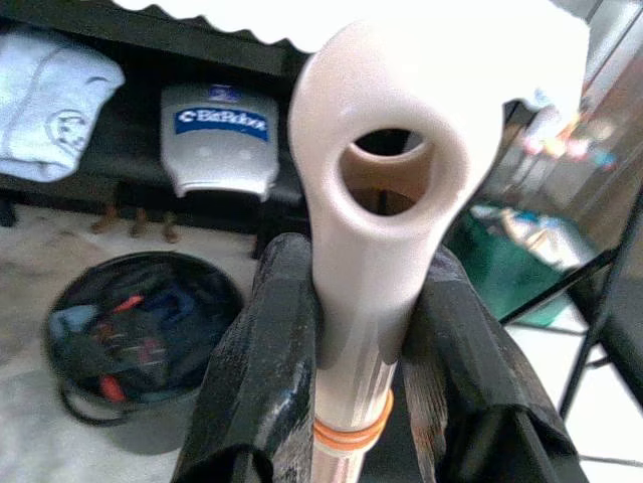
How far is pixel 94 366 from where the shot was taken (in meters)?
0.593

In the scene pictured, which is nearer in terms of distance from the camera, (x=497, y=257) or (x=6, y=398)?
(x=6, y=398)

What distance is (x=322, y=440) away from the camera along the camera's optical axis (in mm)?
111

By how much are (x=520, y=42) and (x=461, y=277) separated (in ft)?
2.102

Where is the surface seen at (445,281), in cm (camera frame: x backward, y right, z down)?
(-7.5, 2.2, 0.8)

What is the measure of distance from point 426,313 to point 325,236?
22 mm

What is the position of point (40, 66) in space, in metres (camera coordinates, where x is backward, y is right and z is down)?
(-0.587, -0.415, -0.248)

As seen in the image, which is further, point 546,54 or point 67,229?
point 67,229

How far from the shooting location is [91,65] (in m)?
0.628

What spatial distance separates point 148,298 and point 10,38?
42.6 centimetres

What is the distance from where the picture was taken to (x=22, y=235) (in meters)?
1.031

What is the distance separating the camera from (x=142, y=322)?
2.114ft

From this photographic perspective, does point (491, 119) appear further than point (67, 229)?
No

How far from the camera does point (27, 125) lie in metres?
0.549

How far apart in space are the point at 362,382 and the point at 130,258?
73.4 cm

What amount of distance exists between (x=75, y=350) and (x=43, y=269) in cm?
49.5

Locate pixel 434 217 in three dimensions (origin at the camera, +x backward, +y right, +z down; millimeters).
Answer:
(-61, 16, -3)

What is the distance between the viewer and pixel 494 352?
2.40 inches

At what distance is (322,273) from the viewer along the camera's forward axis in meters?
0.073

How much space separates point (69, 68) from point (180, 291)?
0.384 m

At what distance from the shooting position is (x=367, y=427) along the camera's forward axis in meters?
0.108

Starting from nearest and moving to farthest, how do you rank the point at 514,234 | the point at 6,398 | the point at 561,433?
the point at 561,433
the point at 6,398
the point at 514,234

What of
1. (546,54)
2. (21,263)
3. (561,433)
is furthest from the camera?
(21,263)
